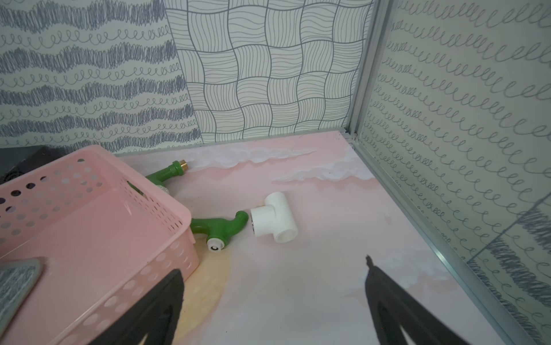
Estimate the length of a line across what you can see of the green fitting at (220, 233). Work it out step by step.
True span ≈ 4.0 cm
Edge pixels: (218, 218), (223, 247)
Span in pixels = √((223 − 218)² + (247 − 218)²) = 29 px
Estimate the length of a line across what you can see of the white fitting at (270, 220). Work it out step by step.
True span ≈ 5.7 cm
Edge pixels: (253, 227), (291, 213)
Span in pixels = √((291 − 253)² + (227 − 213)²) = 40 px
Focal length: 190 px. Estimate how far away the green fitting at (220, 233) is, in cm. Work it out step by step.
Depth = focal length × true span / span in pixels = 190 × 4.0 / 29 = 26.2 cm
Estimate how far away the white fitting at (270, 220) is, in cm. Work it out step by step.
Depth = focal length × true span / span in pixels = 190 × 5.7 / 40 = 27.1 cm
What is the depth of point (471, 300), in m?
0.225
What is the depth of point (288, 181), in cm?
37.3
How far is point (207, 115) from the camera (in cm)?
47.8
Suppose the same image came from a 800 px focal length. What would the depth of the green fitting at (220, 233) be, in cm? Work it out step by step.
Depth = focal length × true span / span in pixels = 800 × 4.0 / 29 = 110.3 cm
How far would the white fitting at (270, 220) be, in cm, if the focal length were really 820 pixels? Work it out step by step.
Depth = focal length × true span / span in pixels = 820 × 5.7 / 40 = 116.8 cm
